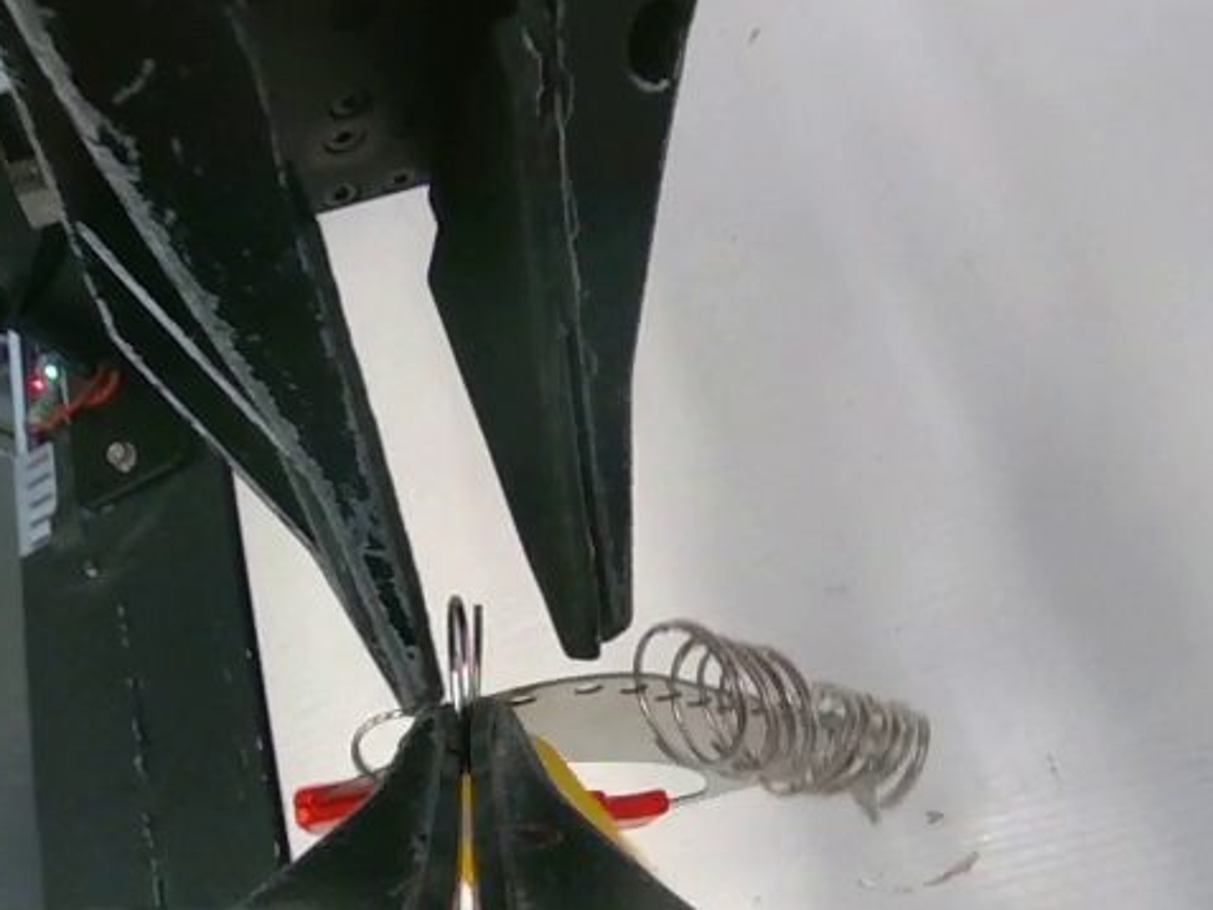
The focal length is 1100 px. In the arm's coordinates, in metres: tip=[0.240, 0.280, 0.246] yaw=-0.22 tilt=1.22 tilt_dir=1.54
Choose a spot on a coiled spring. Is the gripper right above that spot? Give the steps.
Coiled spring: pixel (837, 758)
Where the gripper would land: (808, 840)
Offset right in the image ≈ 0.013 m
Offset up in the image ≈ 0.024 m
Image right, in the arm's axes = (cos(yaw), sin(yaw)) = (cos(-0.22), sin(-0.22)) = (0.976, -0.218)
Image up, in the arm's axes = (-sin(yaw), cos(yaw)) = (0.218, 0.976)
Move = offset right × image right + offset up × image up = 0.013 × (0.976, -0.218) + 0.024 × (0.218, 0.976) = (0.018, 0.021) m
Goal = tip + move = (0.240, 0.280) + (0.018, 0.021) = (0.258, 0.301) m
Length of the move = √(0.018² + 0.021²) = 0.028 m
Lined up (within 0.02 m)? 0.028 ≥ 0.02, so no
